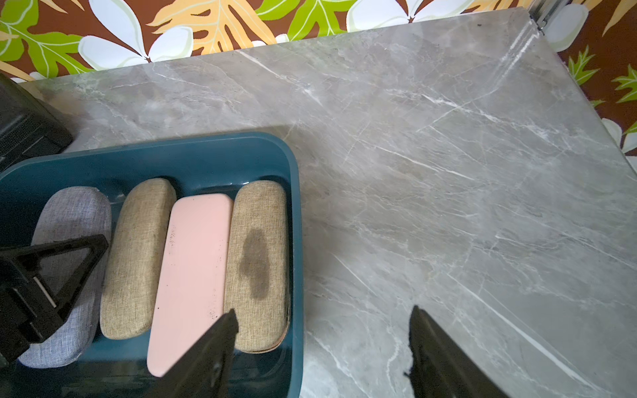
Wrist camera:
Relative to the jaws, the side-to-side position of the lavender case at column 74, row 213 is 262 mm to the left.
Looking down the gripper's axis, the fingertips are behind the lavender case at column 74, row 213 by 142 mm.
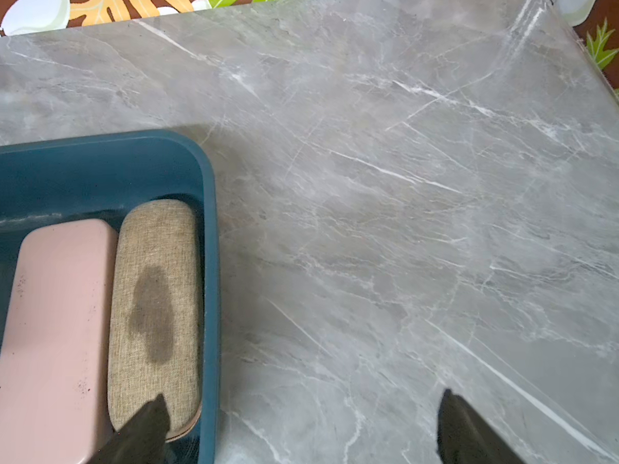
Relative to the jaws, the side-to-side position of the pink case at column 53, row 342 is 166 mm to the left.
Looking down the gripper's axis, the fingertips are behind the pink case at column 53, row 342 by 114 mm.
